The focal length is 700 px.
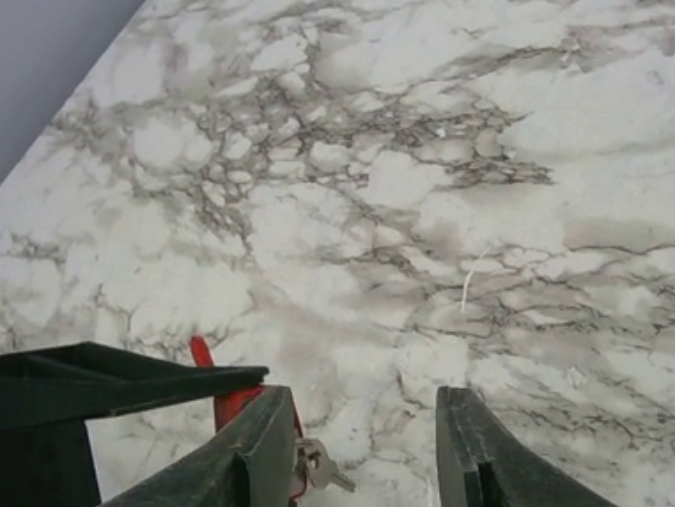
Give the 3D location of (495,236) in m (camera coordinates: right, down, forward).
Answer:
(0.086, -0.009, 0.376)

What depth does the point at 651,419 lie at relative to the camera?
0.280 meters

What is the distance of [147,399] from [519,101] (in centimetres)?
30.5

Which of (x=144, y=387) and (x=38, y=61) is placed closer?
(x=144, y=387)

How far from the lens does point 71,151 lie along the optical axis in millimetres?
676

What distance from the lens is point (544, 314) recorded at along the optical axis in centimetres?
33.4

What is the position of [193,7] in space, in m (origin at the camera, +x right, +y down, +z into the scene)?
(-0.138, -0.238, 0.713)

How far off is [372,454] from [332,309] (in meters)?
0.097

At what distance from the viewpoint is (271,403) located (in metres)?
0.129

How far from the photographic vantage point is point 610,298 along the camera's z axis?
32.1cm

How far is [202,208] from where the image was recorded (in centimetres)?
52.4

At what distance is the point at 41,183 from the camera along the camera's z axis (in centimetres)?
67.1

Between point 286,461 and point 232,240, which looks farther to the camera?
point 232,240

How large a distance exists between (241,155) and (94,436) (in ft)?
0.737

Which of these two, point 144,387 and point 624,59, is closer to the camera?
point 144,387

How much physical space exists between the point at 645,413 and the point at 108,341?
35.7 centimetres

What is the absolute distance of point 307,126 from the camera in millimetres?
514

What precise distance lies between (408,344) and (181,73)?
0.395m

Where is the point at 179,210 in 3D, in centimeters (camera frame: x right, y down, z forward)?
(-11.7, -3.1, 53.7)

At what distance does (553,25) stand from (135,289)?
0.335 m

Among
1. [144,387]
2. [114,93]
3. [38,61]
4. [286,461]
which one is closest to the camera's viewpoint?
[286,461]

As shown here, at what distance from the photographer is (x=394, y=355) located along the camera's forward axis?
365mm

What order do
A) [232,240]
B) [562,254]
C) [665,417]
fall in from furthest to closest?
[232,240] > [562,254] > [665,417]
